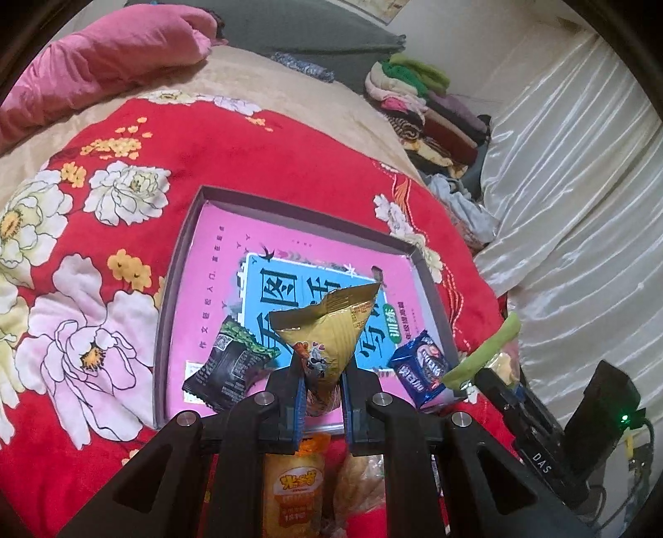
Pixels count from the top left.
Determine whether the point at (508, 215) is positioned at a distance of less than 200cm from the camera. Yes
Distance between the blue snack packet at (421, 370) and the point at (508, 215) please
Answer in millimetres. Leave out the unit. 1597
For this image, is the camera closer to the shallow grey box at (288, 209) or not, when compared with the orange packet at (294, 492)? No
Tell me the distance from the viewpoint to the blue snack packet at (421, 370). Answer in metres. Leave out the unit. 0.236
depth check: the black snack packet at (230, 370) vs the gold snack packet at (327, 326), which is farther black snack packet
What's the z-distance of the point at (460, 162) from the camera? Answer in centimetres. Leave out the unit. 151.8
